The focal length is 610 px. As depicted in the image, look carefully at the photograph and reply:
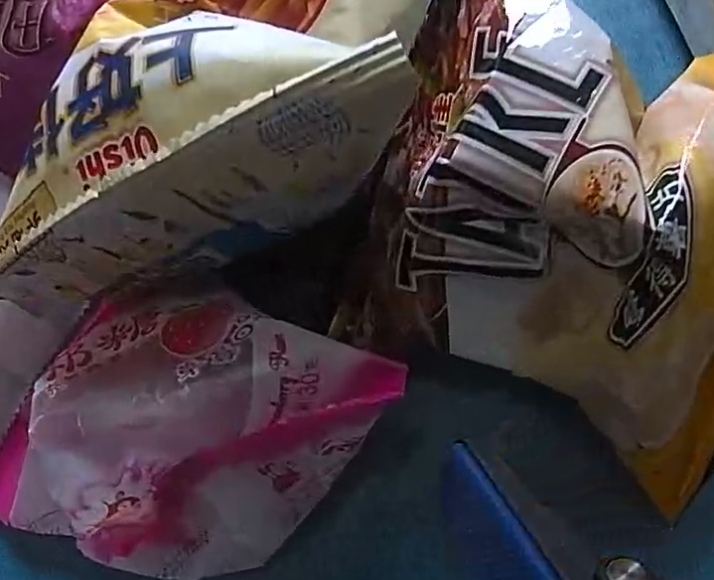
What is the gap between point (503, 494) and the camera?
0.099 m

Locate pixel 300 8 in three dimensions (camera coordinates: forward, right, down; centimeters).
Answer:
(13.8, -1.1, -6.8)

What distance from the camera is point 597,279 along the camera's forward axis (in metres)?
0.108

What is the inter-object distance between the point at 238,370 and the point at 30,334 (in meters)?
0.081

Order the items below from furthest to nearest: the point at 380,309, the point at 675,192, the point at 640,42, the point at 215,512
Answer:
the point at 640,42, the point at 380,309, the point at 215,512, the point at 675,192

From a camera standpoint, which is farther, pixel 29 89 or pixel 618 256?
pixel 29 89

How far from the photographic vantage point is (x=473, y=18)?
120 mm

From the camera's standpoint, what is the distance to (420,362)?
0.161 m

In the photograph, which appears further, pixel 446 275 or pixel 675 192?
pixel 446 275

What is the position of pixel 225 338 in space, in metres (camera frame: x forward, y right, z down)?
(0.119, -0.026, 0.010)

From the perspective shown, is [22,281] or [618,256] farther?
[22,281]

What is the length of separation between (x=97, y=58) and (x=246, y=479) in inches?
3.64

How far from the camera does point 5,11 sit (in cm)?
14.0

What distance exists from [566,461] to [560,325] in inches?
1.79

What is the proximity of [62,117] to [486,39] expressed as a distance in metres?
0.089

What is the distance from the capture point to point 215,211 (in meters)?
0.111

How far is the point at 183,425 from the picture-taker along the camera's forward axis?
11.2cm

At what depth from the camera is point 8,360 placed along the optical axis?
15.1 centimetres

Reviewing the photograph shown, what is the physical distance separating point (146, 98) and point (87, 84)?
1.9 centimetres

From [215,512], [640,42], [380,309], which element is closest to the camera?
[215,512]

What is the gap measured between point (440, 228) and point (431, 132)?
0.87 inches

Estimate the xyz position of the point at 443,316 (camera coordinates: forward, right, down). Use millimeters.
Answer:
(135, 19, 6)

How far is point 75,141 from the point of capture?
0.109 meters
